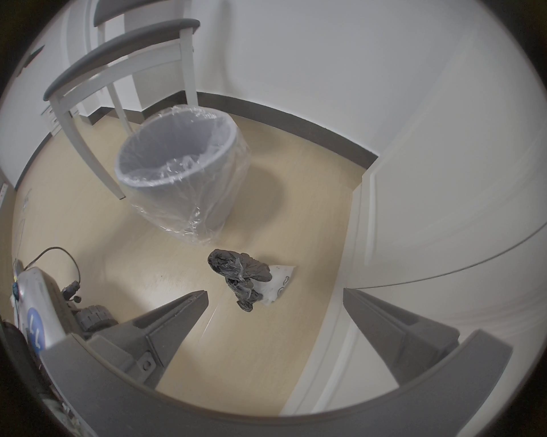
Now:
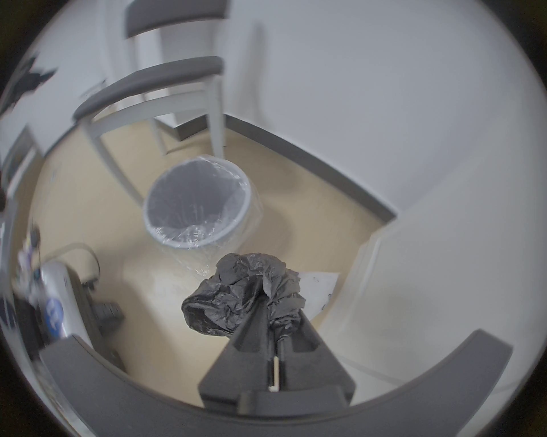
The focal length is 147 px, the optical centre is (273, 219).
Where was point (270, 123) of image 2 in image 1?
[240, 90]
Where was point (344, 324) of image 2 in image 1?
[365, 259]
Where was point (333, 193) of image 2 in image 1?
[315, 149]
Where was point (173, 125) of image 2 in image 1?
[140, 110]
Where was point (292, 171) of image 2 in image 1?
[270, 133]
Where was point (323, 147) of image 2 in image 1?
[298, 104]
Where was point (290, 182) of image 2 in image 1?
[270, 142]
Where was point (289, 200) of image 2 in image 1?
[273, 158]
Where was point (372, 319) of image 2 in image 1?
[397, 238]
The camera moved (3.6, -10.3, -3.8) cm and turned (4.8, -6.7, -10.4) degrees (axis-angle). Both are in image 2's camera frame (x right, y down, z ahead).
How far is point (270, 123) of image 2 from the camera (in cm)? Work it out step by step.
In image 1: (240, 90)
Lens distortion: too large to triangulate
Depth by eye: about 64.1 cm
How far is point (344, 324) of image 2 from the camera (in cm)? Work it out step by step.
In image 1: (365, 259)
Lens distortion: too large to triangulate
Depth by eye: about 27.6 cm
